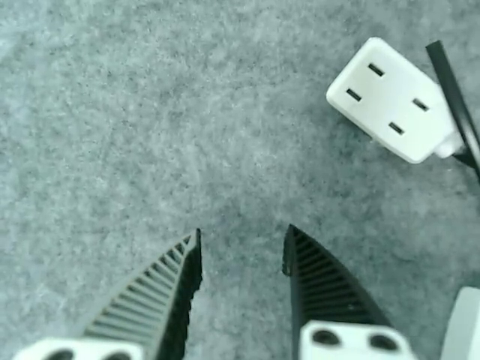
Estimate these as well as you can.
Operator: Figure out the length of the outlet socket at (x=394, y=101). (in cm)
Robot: 5.8 cm
